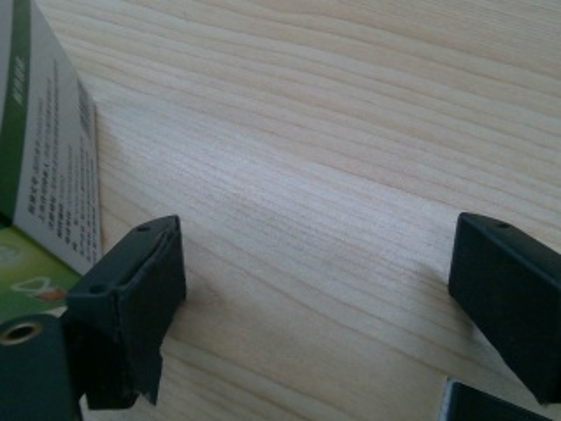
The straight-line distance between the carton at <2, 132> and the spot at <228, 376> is 70 mm.
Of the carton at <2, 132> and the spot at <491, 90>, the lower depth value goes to the carton at <2, 132>.
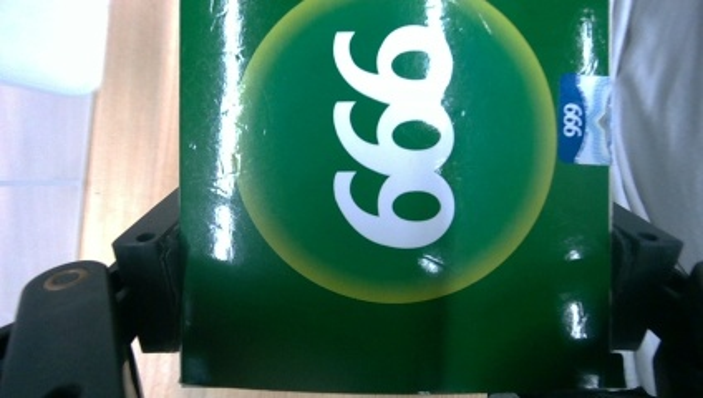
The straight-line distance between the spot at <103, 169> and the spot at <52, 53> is 52 mm.
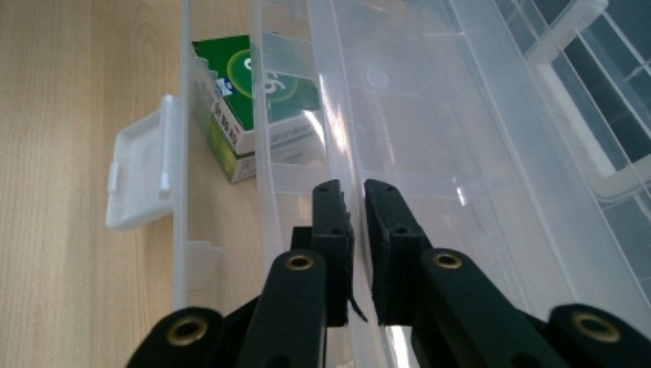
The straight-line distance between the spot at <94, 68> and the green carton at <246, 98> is 159 mm.
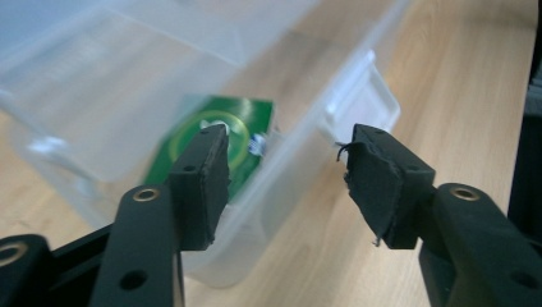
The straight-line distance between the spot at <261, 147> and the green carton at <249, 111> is 32 mm.
